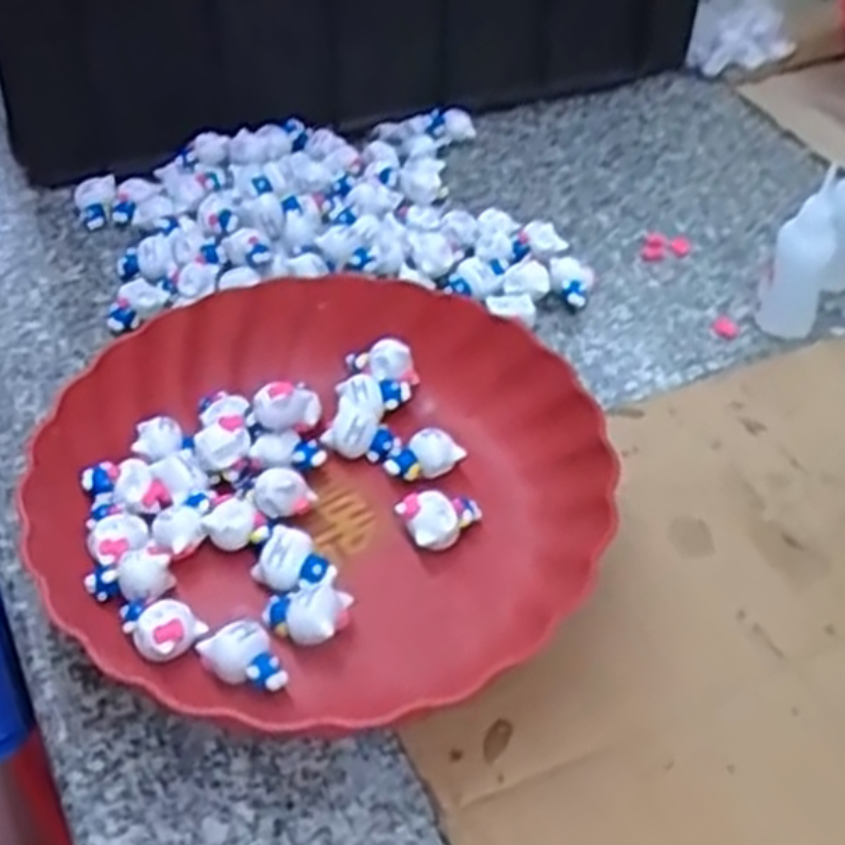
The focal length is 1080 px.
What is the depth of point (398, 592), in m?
0.45
